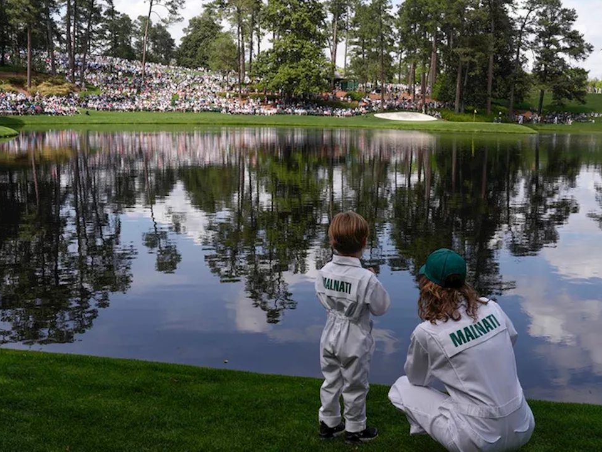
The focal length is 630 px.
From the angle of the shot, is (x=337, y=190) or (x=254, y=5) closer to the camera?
(x=337, y=190)

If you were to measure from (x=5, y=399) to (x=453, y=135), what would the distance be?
155 feet

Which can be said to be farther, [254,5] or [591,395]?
[254,5]

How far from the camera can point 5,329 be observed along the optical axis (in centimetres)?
739

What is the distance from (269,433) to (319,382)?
50.5 inches

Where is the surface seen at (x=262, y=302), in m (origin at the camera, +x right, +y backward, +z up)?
(-0.52, -8.53, -1.04)

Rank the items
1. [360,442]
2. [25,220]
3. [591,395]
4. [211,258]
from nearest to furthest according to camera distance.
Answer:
[360,442], [591,395], [211,258], [25,220]

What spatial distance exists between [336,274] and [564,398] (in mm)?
3022

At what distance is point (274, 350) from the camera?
22.7 feet

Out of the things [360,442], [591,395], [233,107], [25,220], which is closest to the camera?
[360,442]

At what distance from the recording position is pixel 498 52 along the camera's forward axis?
74.2 m

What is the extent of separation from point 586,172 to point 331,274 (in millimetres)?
23810

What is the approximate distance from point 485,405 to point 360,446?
4.02ft

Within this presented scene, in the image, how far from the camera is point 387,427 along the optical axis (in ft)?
15.4

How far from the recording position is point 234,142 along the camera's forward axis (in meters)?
37.2

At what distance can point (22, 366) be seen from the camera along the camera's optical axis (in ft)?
19.0

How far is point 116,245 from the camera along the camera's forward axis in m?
11.8

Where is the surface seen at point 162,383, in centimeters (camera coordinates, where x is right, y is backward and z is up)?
(-121, -550, -137)

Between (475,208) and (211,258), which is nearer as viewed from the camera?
(211,258)

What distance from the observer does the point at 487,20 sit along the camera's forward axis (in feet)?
233

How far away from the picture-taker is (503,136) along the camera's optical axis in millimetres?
49654

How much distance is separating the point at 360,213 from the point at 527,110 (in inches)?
2822

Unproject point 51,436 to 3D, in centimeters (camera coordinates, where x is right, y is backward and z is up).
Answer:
(-175, -441, -148)
